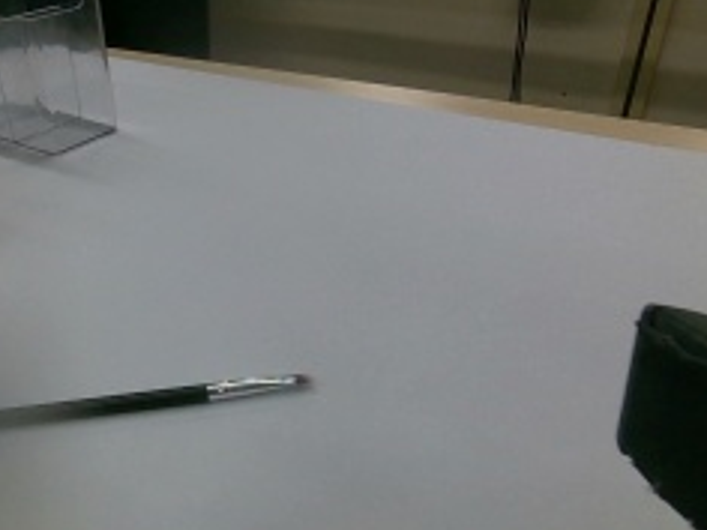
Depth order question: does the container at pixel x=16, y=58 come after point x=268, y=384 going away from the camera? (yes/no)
yes
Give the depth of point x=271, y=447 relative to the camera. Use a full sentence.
In this image, the depth of point x=271, y=447 is roughly 20.1 cm.
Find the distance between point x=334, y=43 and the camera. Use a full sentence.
The distance between the lens and point x=334, y=43 is 162.6 cm.
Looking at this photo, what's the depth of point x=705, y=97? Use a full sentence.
Seen from the camera, point x=705, y=97 lies at a depth of 139.5 cm.
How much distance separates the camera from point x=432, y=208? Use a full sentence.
From the viewpoint of this photo, point x=432, y=208 is 34.2 cm away.
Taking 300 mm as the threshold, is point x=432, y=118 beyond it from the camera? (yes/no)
yes
